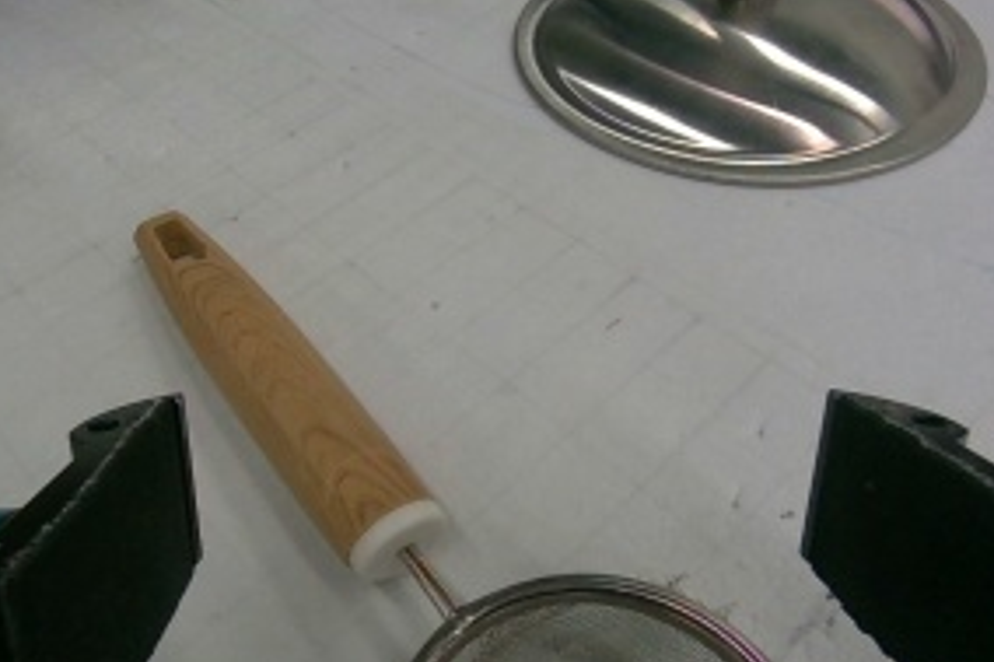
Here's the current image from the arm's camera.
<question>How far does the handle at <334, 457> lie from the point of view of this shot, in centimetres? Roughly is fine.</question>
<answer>15</answer>
